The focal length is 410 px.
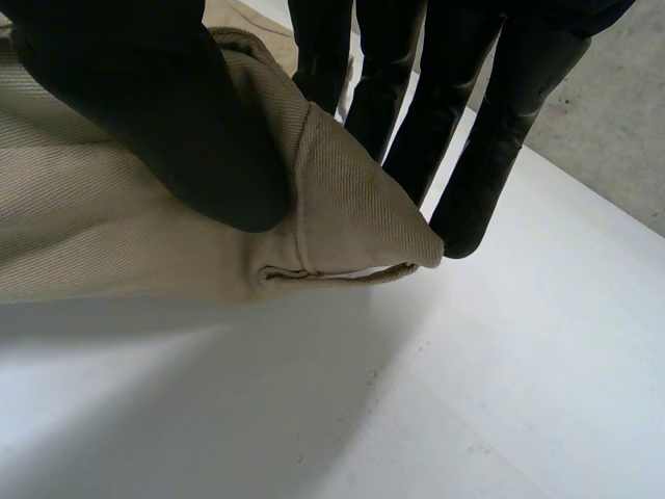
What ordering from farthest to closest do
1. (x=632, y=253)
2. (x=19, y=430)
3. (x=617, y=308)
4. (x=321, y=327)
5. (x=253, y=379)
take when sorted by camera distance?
(x=632, y=253), (x=617, y=308), (x=321, y=327), (x=253, y=379), (x=19, y=430)

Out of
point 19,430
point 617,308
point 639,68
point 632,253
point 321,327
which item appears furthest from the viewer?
point 639,68

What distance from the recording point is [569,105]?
1.883 ft

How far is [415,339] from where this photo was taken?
19.7 centimetres

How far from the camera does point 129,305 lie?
150 mm

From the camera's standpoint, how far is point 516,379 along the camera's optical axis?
20.6 centimetres

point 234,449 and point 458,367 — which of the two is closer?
point 234,449

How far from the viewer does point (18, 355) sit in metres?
0.125

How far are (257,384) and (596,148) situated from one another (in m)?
0.615

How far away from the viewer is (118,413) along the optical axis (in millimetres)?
124

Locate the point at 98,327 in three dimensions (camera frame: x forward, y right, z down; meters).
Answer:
(0.140, -0.079, 0.028)

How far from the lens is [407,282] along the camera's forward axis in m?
0.229

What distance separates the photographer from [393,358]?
18.3 centimetres

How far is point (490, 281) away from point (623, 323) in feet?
0.418

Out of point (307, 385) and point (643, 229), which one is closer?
point (307, 385)

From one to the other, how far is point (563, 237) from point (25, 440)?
16.30 inches

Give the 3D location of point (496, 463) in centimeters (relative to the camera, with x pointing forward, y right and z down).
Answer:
(16.5, 6.8, 8.8)

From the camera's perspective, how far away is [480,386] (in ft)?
0.631

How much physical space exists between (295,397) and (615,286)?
0.327 metres

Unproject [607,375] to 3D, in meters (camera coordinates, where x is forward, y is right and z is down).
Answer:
(0.243, 0.167, 0.078)

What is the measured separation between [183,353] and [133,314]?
0.024 m

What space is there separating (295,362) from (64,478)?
80mm
